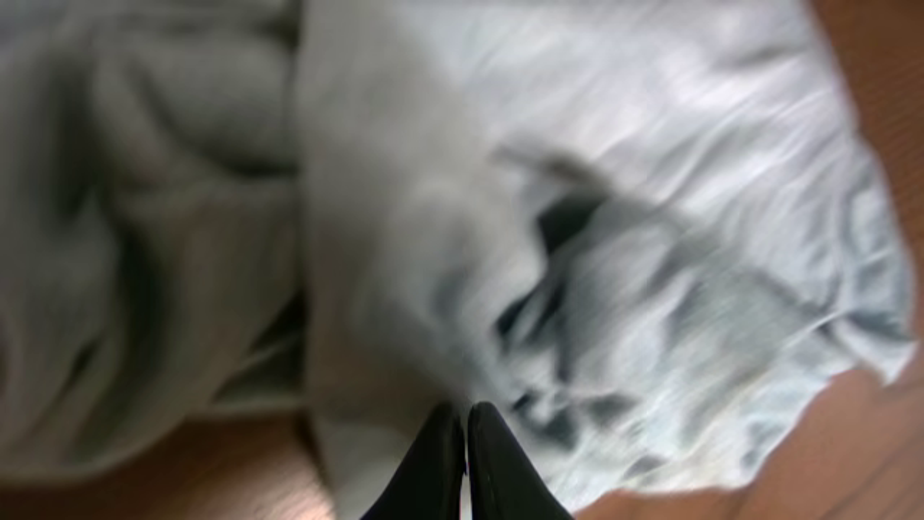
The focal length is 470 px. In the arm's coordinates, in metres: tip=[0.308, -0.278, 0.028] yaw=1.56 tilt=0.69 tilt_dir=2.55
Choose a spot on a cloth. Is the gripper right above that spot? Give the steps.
Cloth: at (373, 208)
Where the gripper would land: (412, 399)
Offset right in the picture ≈ -0.016 m
Offset up in the picture ≈ 0.047 m
Picture right, in the arm's axes = (cos(yaw), sin(yaw)) = (cos(1.56), sin(1.56)) = (0.011, 1.000)
Picture up, in the arm's axes = (-sin(yaw), cos(yaw)) = (-1.000, 0.011)
Move = offset right × picture right + offset up × picture up = -0.016 × (0.011, 1.000) + 0.047 × (-1.000, 0.011) = (-0.047, -0.015) m
Target = tip + move = (0.308, -0.278) + (-0.047, -0.015) = (0.261, -0.293) m
Length of the move = √((-0.047)² + (-0.015)²) = 0.049 m
Lined up (within 0.02 m)? 0.049 ≥ 0.02, so no
